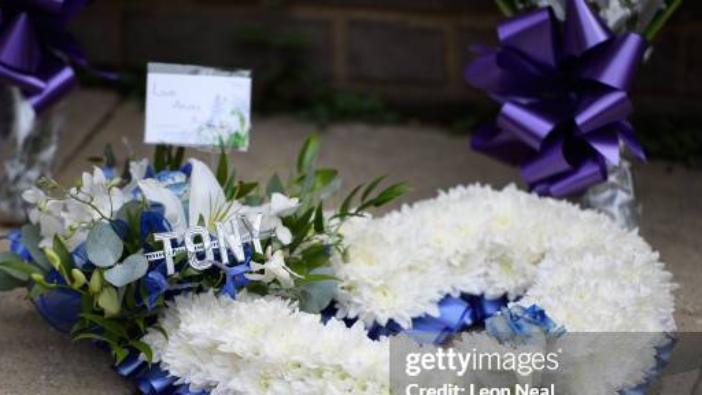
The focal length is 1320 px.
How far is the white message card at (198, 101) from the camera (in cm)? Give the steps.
Opposite edges: (145, 104), (251, 104)
True size: about 22.6 cm
Size in the image = 251 - 145 = 106 px
Depth = focal length * true size / size in the image = 1320 * 22.6 / 106 = 281.4 cm
